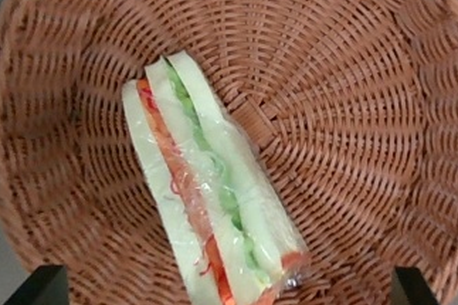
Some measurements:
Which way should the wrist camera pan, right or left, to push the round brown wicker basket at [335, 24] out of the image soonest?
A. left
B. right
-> A. left
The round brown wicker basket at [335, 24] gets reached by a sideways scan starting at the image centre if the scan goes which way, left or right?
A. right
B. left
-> A. right
